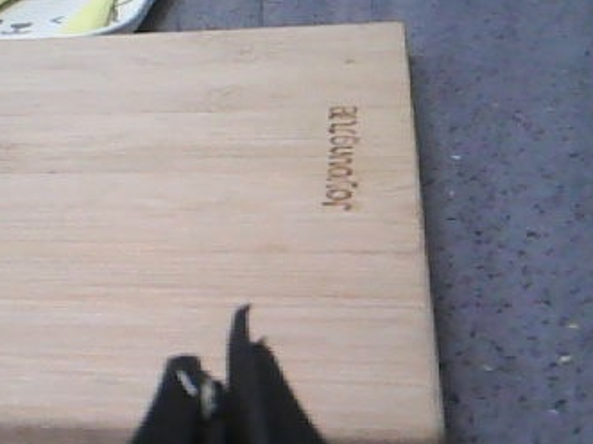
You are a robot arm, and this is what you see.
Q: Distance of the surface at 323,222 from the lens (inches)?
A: About 10.0 inches.
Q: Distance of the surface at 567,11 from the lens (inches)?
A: About 17.0 inches.
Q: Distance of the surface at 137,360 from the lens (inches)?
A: About 8.1 inches.
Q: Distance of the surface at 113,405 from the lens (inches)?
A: About 7.7 inches.
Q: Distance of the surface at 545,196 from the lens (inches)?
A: About 11.5 inches.
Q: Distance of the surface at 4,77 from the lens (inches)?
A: About 14.1 inches.
